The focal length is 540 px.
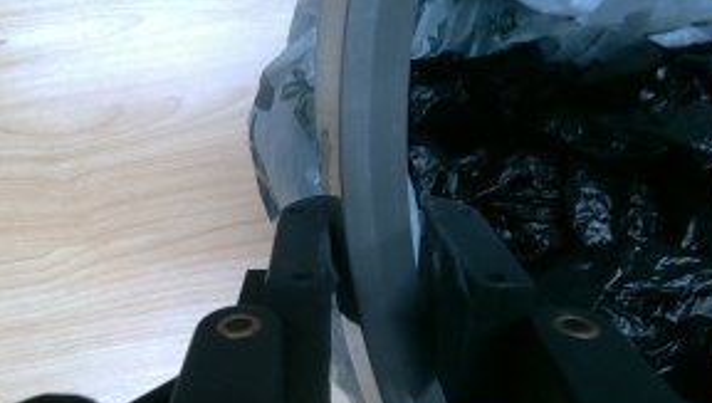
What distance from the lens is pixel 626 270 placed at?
0.17 m

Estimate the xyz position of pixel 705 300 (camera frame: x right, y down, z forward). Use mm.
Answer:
(115, 33, 182)

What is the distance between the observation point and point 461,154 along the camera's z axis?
0.861ft

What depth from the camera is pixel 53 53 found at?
373 millimetres

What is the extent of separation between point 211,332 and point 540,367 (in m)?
0.04

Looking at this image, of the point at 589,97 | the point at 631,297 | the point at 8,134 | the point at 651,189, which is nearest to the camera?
the point at 631,297

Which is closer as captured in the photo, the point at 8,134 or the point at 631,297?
the point at 631,297

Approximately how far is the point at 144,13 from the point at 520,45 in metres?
0.26

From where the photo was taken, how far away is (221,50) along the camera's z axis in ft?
1.27

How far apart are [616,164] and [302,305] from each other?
18.6 cm

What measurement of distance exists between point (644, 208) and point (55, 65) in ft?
1.24

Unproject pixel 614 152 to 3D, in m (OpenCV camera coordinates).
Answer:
(0.100, -0.019, 0.215)

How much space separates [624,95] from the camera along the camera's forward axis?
0.25 meters

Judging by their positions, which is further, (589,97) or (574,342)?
(589,97)

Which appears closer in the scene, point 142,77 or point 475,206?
point 475,206

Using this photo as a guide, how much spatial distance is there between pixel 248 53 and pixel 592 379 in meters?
0.37

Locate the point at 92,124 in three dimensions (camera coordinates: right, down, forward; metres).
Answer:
(-0.190, -0.055, 0.376)

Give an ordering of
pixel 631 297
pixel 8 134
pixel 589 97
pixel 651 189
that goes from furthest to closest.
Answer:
1. pixel 8 134
2. pixel 589 97
3. pixel 651 189
4. pixel 631 297

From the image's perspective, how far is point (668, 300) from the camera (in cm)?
18.4

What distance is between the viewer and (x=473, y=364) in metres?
0.08

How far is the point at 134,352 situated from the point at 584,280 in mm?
322

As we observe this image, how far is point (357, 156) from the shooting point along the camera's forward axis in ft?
0.29

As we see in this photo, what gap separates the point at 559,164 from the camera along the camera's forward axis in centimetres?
23.4
